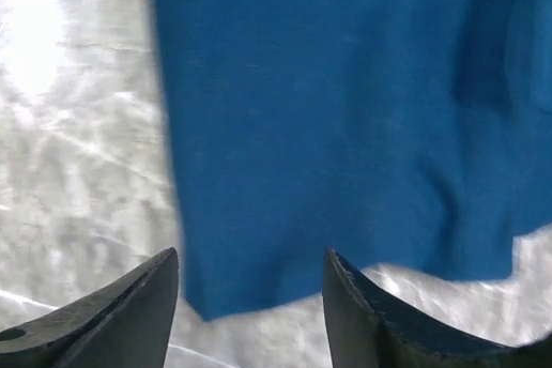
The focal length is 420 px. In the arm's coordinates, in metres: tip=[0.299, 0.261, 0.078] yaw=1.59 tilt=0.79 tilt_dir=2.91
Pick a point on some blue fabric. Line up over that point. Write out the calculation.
Blue fabric: at (379, 108)
Spot straight below the gripper: (227, 236)
Offset right in the image ≈ 0.073 m
Offset up in the image ≈ 0.061 m
Image right, in the arm's axes = (cos(yaw), sin(yaw)) = (cos(1.59), sin(1.59)) = (-0.019, 1.000)
Image up, in the arm's axes = (-sin(yaw), cos(yaw)) = (-1.000, -0.019)
Move = offset right × image right + offset up × image up = 0.073 × (-0.019, 1.000) + 0.061 × (-1.000, -0.019) = (-0.062, 0.072) m
Target = tip + move = (0.299, 0.261) + (-0.062, 0.072) = (0.237, 0.333) m
Length of the move = √((-0.062)² + 0.072²) = 0.095 m
Lined up already (within 0.02 m)? 0.095 ≥ 0.02, so no
